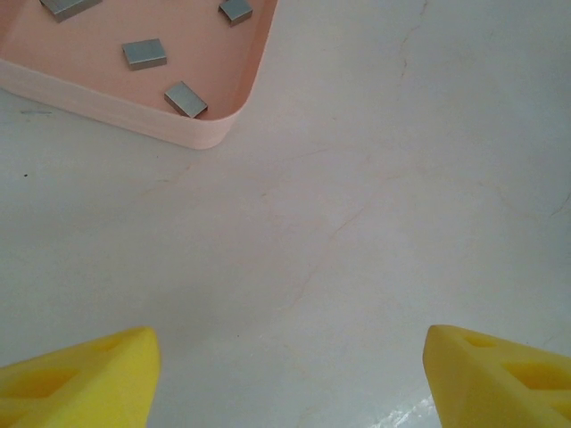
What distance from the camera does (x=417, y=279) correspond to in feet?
0.670

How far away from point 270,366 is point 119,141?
13.5 cm

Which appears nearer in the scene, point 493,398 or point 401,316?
point 493,398

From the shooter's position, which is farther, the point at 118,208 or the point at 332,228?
the point at 332,228

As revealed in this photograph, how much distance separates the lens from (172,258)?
0.170 meters

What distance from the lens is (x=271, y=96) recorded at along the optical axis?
0.208 meters

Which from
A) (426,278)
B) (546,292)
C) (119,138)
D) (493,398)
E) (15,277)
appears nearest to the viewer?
(493,398)

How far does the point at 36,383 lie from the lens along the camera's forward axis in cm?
7.0

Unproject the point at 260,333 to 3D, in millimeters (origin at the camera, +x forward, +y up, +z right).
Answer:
(172, -59, -12)

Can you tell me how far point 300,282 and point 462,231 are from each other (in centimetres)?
11.4

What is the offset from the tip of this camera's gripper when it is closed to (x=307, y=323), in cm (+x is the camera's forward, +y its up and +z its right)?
(8.6, -2.1, 0.9)

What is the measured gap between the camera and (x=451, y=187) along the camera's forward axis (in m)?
0.227

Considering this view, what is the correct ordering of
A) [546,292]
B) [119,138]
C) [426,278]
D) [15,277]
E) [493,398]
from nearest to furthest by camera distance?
[493,398], [15,277], [119,138], [426,278], [546,292]

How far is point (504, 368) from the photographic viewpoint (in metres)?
0.068

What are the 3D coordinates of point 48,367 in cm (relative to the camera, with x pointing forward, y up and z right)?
(7.1, -3.2, -4.9)

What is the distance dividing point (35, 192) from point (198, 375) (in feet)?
0.374

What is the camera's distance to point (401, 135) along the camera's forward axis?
0.227 m

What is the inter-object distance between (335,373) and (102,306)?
11.7cm

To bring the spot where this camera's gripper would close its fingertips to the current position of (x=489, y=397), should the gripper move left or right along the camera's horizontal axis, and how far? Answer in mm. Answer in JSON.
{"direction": "right", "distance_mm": 37}

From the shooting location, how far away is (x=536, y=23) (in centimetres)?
29.5

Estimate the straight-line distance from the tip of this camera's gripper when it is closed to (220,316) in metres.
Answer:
0.084

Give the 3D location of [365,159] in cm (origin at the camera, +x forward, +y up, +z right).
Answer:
(21.5, 3.3, 4.9)

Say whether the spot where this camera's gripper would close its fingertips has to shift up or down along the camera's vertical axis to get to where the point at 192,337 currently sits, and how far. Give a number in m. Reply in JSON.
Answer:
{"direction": "down", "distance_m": 0.023}

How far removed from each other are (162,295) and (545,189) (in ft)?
0.872

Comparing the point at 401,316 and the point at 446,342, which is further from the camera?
the point at 401,316

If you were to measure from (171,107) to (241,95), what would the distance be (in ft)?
0.123

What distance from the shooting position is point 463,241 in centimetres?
22.0
